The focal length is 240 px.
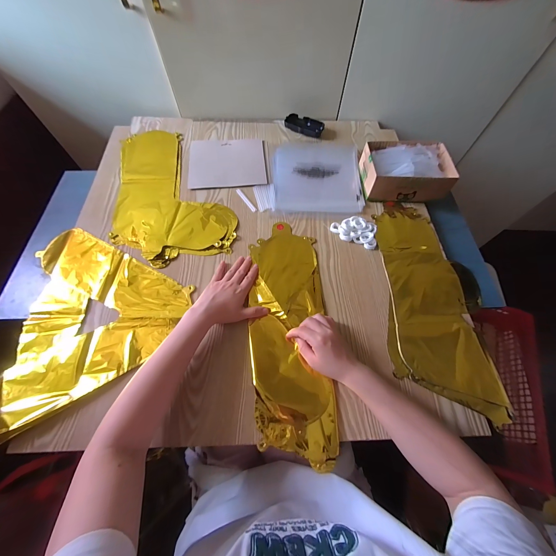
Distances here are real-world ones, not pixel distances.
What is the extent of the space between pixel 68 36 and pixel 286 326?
98.1 cm

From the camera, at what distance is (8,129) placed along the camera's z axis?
760 millimetres

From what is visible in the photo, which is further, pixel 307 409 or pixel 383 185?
pixel 383 185

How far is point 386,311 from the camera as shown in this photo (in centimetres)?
46.7

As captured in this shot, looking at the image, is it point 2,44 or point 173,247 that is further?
point 2,44

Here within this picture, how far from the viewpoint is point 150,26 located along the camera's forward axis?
0.56 metres

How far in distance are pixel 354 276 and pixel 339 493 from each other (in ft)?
1.17

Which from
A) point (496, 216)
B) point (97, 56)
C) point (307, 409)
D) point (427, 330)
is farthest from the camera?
point (496, 216)

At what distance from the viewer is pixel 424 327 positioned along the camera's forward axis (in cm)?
44.8

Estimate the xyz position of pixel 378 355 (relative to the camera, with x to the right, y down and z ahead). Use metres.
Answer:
(0.177, 0.137, 0.430)

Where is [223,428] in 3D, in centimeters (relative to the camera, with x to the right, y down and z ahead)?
(-8.4, 23.0, 37.3)

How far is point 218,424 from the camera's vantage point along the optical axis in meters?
0.38

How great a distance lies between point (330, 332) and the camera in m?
0.39

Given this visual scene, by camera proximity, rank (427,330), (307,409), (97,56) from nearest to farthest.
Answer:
1. (307,409)
2. (427,330)
3. (97,56)

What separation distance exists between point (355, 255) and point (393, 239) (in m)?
0.10

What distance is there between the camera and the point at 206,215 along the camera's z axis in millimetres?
560

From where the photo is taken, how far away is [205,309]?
0.40 metres

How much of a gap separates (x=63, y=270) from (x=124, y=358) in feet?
0.81

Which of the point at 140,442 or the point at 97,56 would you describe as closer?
the point at 140,442

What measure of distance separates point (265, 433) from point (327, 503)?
0.434ft

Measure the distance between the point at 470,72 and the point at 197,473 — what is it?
1.22 metres

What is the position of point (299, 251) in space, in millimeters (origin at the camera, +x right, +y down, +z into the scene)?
(46, -57, 521)

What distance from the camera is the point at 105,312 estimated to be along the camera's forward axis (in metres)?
0.46
